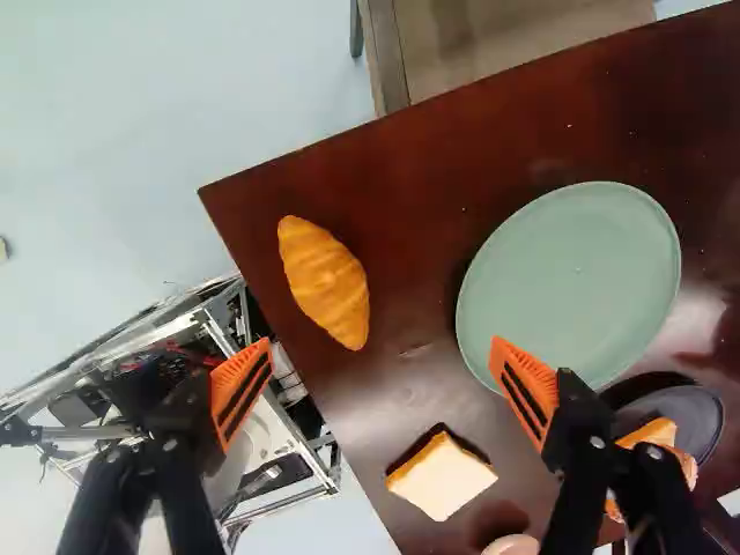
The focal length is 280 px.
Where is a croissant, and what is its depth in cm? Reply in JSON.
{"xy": [327, 280], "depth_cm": 24.2}
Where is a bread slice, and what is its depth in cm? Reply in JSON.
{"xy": [443, 476], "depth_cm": 37.1}
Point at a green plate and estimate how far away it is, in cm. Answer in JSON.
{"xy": [574, 280], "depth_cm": 30.5}
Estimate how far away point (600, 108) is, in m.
0.254
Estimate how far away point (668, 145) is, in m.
0.269
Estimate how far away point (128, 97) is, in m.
0.844
